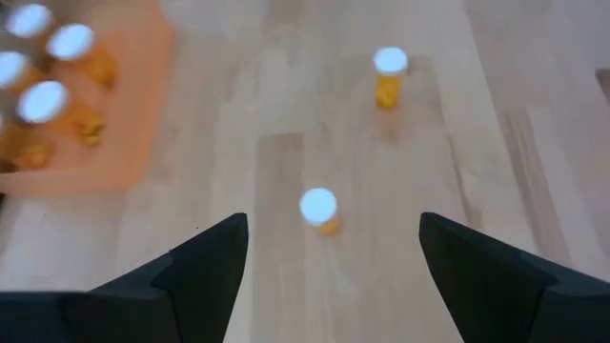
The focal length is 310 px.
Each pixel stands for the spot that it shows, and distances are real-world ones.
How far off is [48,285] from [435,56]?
0.453 meters

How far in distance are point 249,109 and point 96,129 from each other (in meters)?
0.180

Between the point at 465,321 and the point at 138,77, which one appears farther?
the point at 138,77

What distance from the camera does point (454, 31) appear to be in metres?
0.330

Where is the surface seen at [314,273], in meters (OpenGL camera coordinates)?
(0.006, -0.084, -0.263)

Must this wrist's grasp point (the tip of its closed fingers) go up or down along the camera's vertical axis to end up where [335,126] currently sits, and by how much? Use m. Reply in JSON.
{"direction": "up", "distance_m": 0.068}

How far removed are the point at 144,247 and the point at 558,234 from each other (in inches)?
14.25

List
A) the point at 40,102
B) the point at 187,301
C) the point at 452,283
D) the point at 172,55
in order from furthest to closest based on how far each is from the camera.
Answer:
the point at 172,55, the point at 40,102, the point at 452,283, the point at 187,301

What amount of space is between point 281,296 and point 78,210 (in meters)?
0.240

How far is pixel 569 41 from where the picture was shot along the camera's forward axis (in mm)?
302

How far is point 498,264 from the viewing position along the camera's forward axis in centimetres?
6.9

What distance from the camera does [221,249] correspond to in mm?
83

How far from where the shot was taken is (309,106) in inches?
12.82

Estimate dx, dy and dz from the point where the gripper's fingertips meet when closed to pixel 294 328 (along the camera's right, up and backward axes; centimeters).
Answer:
(-2.0, -10.6, -14.0)

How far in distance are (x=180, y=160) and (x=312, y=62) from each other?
0.590 ft

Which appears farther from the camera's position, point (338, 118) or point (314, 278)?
point (338, 118)

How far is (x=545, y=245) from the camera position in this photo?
24.0 cm

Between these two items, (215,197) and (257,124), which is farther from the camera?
(257,124)

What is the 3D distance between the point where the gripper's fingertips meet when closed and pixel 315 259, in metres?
0.167

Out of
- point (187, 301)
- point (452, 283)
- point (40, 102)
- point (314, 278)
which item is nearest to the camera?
point (187, 301)

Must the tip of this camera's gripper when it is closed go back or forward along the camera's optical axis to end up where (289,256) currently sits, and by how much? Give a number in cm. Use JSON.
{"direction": "forward", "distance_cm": 16.2}

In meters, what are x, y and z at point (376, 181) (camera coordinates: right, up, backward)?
(0.064, -0.006, -0.283)

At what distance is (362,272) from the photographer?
257mm

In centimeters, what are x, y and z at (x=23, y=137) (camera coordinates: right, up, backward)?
(-31.2, 4.1, -33.5)

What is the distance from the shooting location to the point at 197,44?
0.387 m

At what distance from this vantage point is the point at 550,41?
0.306 metres

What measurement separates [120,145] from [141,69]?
96 millimetres
